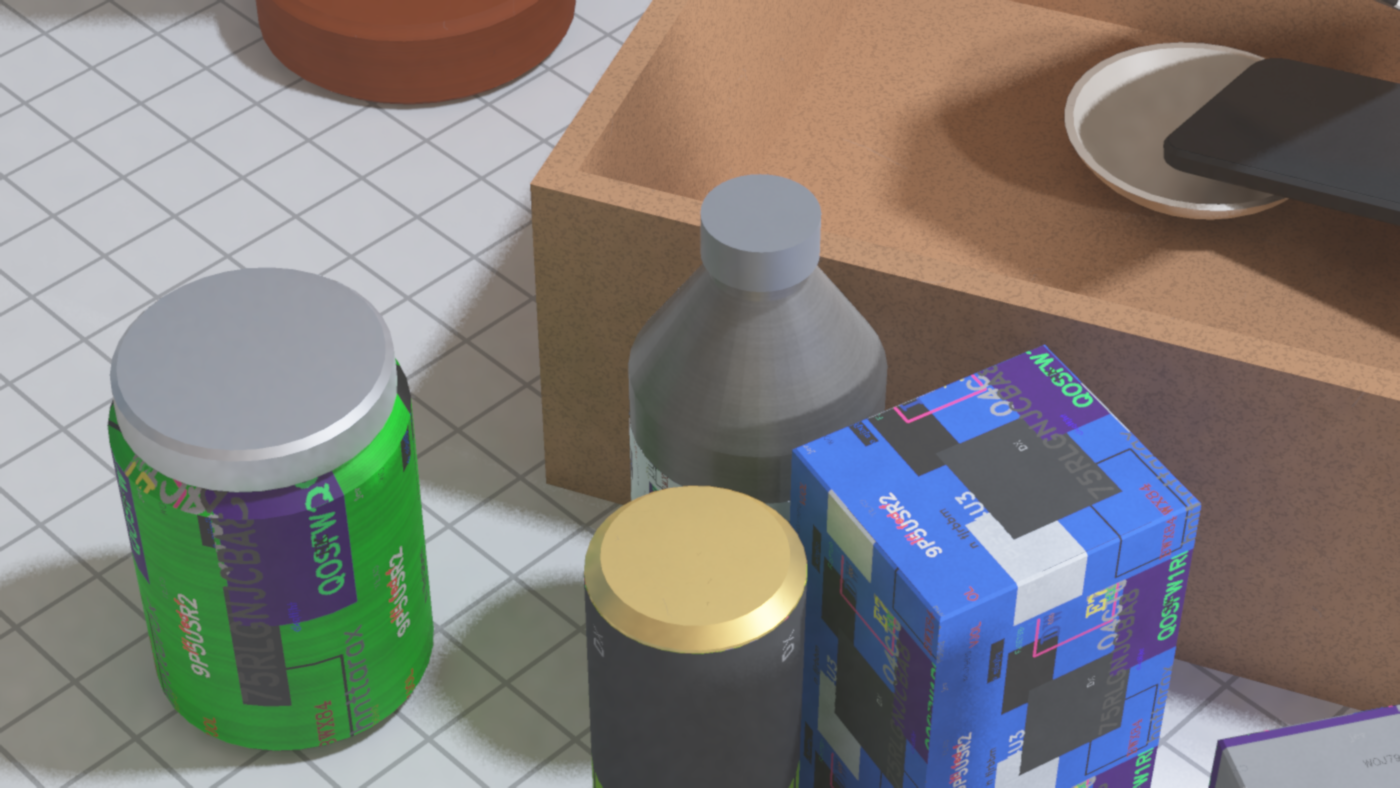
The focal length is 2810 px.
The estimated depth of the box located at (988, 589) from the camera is 0.660 m.
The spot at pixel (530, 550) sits 0.849 m from the camera.
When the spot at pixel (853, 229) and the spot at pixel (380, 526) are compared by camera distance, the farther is the spot at pixel (853, 229).
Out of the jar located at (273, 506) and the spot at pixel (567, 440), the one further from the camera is the spot at pixel (567, 440).
